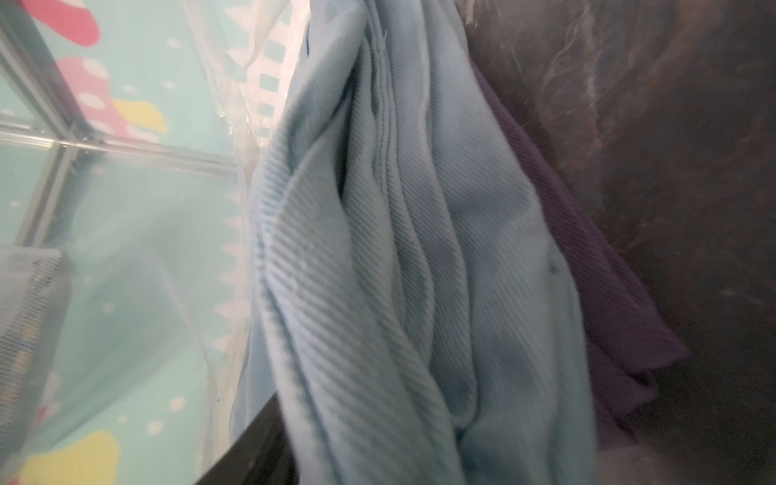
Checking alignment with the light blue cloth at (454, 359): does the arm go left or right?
Right

